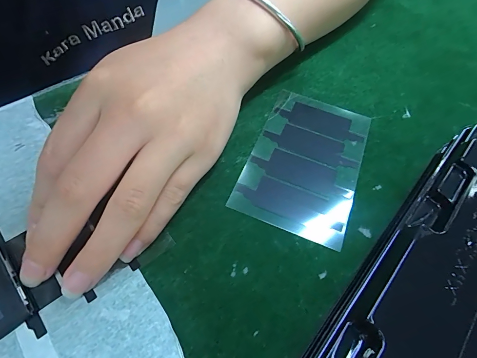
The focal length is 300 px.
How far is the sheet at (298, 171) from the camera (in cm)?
17.0
